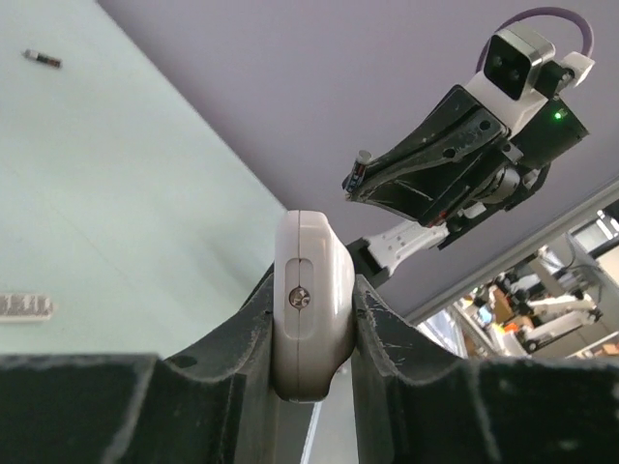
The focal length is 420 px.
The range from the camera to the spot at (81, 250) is 16 in.
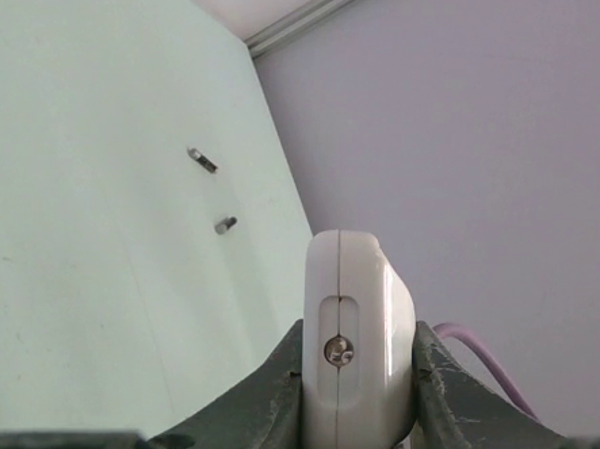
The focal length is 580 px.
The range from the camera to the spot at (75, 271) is 19 in.
